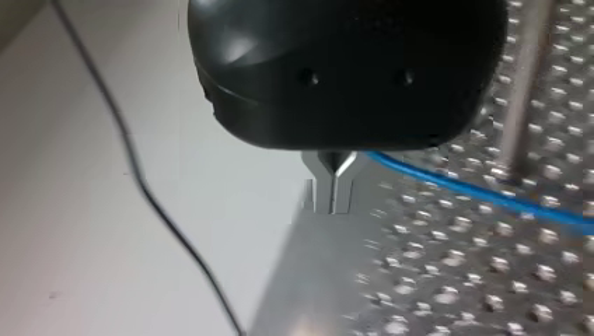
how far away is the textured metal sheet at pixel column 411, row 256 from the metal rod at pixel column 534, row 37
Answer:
12 centimetres
